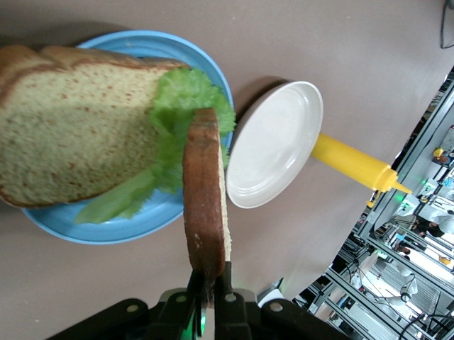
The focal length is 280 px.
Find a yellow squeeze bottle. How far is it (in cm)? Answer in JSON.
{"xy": [351, 164], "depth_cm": 46.0}
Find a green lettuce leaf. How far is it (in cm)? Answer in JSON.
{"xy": [181, 112], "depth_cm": 19.4}
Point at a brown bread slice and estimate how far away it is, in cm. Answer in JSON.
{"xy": [79, 142], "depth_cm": 16.6}
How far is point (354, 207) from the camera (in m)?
1.108
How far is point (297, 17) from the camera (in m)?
0.324
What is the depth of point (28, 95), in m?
0.139
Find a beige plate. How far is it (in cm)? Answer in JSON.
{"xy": [272, 145], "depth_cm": 42.2}
